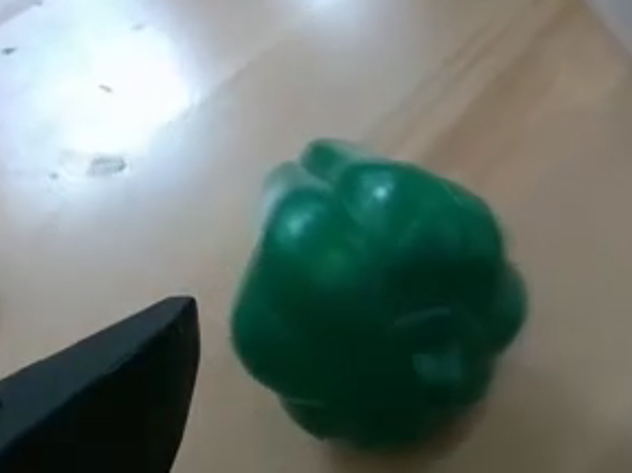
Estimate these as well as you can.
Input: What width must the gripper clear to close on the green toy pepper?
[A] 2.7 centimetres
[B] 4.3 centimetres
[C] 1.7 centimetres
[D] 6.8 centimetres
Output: B
